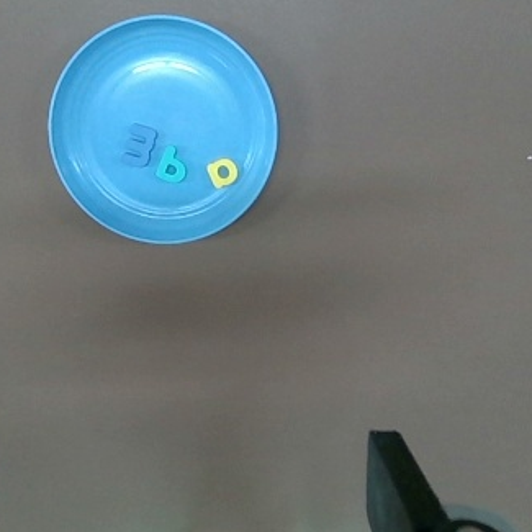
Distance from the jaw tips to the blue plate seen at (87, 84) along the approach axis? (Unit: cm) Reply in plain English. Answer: The axial distance from the jaws to the blue plate seen at (87, 84) is 40.1 centimetres.
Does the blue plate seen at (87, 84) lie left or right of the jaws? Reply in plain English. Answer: From the hand's current position, the blue plate seen at (87, 84) is to the left.
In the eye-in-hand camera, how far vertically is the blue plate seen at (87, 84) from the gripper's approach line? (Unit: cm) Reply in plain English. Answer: Seen from the wrist camera, the blue plate seen at (87, 84) sits off the gripper axis vertically, at 13.3 centimetres up.
